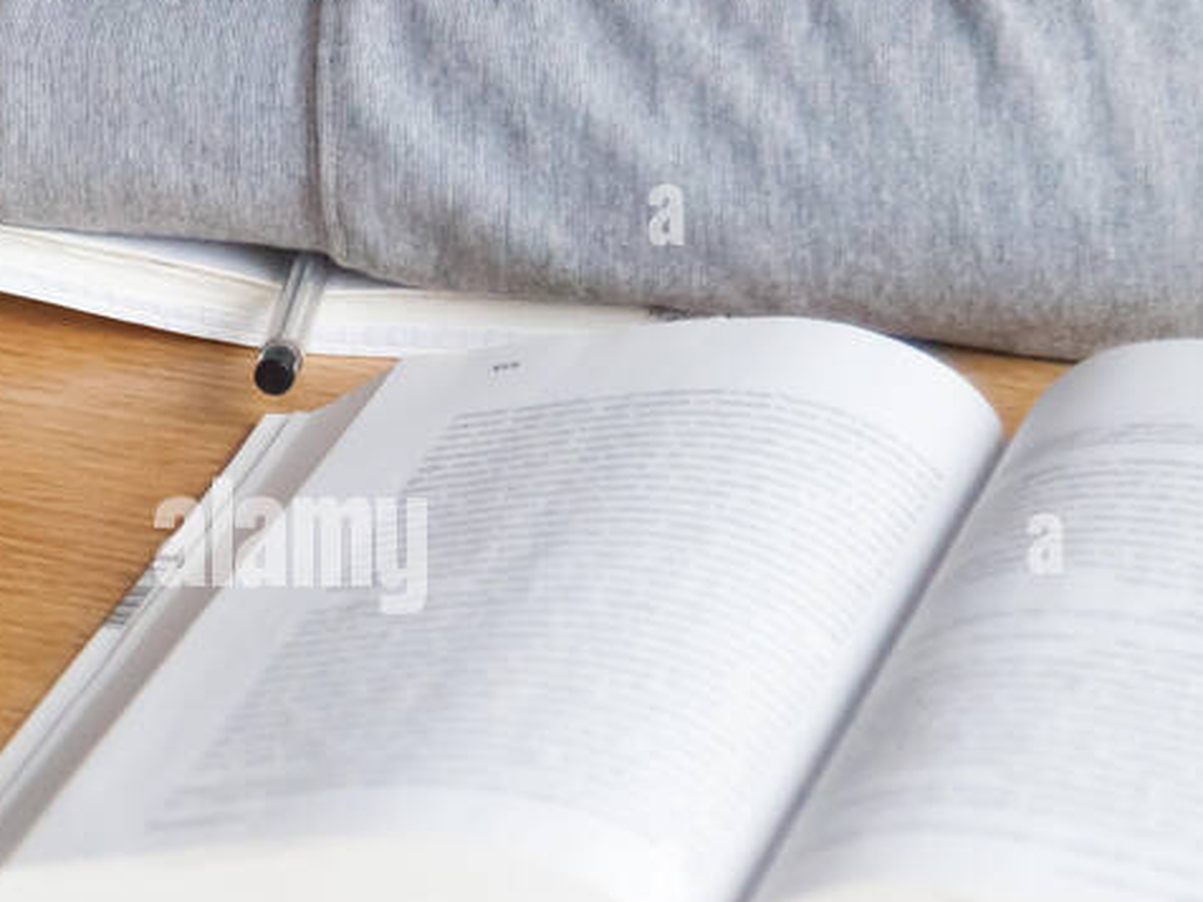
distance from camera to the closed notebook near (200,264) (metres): 1.25
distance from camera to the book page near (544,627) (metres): 1.01
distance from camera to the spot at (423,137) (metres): 1.21
